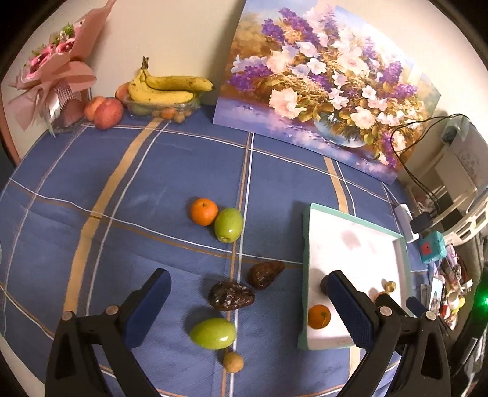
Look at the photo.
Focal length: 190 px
Input: Would the orange at (204,211) take up less of the picture if it were relocated to the green mango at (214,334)'s position?
A) no
B) yes
Output: A)
Input: If this photo were turned upside down, which would then appear higher in it: the green mango or the orange at (204,211)?
A) the green mango
B) the orange
Output: A)
Input: If this photo were flipped top to bottom, which half would the part of the tray at (368,253) appear in, right or left?
A) right
B) left
Output: A)
Input: Counting pixel rows from the top of the image, which of the green mango or the orange at (204,211) has the higher row index?
A) the green mango
B) the orange
Output: A)
